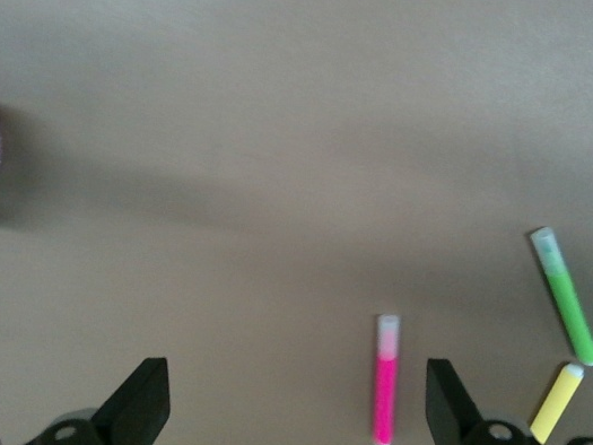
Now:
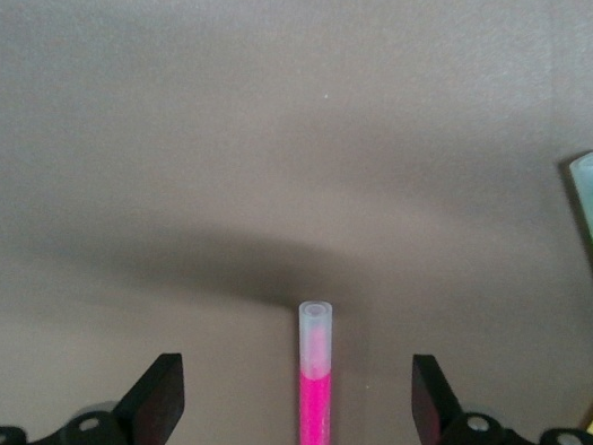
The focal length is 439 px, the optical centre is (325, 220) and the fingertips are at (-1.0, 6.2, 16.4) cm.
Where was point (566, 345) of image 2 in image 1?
[534, 336]
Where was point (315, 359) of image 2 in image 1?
[387, 348]
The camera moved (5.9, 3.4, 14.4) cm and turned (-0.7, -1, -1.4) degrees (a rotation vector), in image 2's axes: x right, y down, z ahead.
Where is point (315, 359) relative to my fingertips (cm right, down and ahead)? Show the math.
Match in image 1: (387, 348)
Lens distortion: small
With the camera's turn undone = (387, 348) rotated by (0.7, 1, 1.4) degrees = (392, 344)
Shift in x = 392 − 315 = 77 px
Pixels from centre = 392 − 325 = 67 px
Depth = (focal length × move right − pixels from centre × move ahead) / shift = (439 × 5.9 − 67 × 14.4) / 77 = (2590.1 − 964.8) / 77 = 1625.3 / 77 = 21.1 cm
Right of the camera = (x − centre x) × depth / focal length = (315 − 325) × 21.1 / 439 = -0.5 cm
Down from the camera = (y − centre y) × depth / focal length = (359 − 220) × 21.1 / 439 = 6.7 cm
From the fingertips = (right, down, depth) − fingertips = (-0.5, 6.7, 21.1) − (-1.0, 6.2, 16.4) = (0.5, 0.5, 4.7) cm
Between the fingers? no
